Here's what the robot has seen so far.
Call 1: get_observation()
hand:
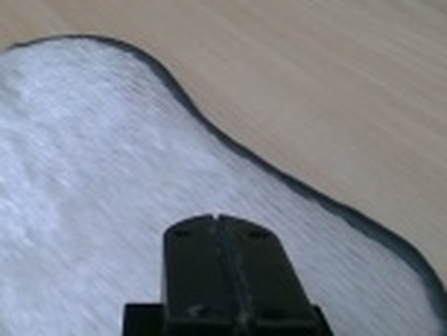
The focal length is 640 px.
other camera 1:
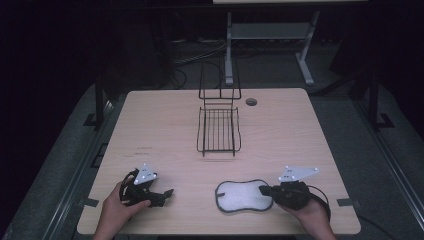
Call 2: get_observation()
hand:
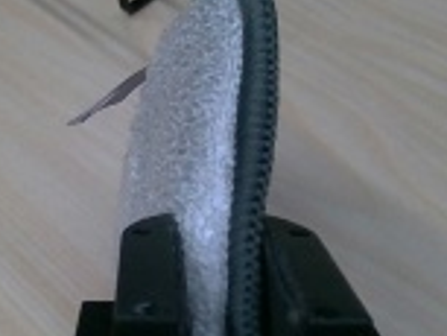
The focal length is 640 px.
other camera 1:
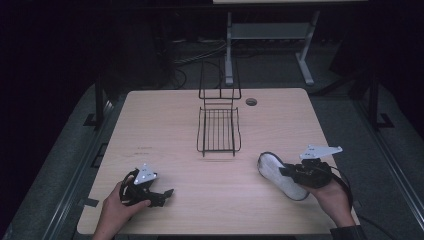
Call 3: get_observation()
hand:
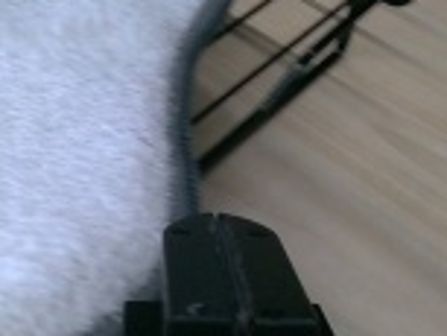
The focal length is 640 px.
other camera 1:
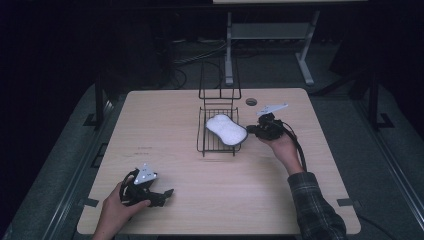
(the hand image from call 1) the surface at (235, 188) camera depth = 17.7 cm
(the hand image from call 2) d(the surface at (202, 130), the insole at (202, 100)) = 0.8 cm
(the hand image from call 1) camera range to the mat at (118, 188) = 17.6 cm
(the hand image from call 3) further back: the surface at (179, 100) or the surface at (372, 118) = The surface at (372, 118)
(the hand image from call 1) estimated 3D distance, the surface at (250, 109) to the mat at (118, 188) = 4.8 cm
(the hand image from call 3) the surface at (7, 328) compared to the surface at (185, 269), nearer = The surface at (185, 269)
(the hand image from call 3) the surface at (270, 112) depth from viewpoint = 22.1 cm
